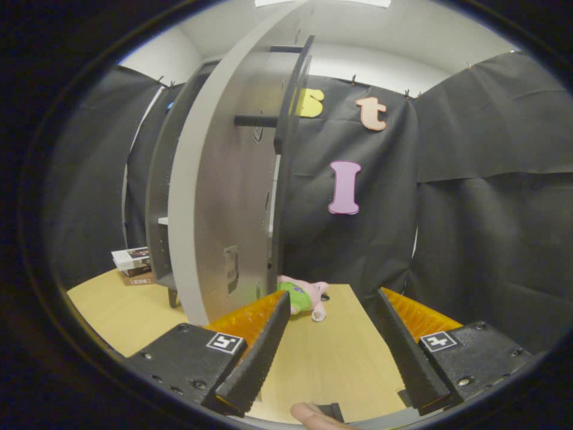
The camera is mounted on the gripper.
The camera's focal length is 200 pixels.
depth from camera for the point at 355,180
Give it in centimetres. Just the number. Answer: 102.1
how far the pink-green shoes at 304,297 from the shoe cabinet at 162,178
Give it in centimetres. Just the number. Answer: 67.4
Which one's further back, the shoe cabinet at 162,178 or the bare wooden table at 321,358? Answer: shoe cabinet
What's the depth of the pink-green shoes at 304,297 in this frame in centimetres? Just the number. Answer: 67.3
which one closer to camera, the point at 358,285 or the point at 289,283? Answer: point at 289,283
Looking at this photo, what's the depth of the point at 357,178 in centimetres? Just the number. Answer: 102.0
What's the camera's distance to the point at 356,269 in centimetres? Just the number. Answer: 108.9
